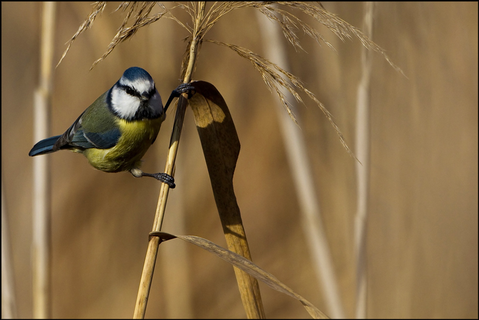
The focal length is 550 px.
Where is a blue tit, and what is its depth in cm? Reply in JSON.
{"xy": [118, 126], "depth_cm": 33.2}
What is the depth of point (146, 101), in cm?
31.4
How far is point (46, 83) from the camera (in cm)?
36.8
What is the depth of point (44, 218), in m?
0.389
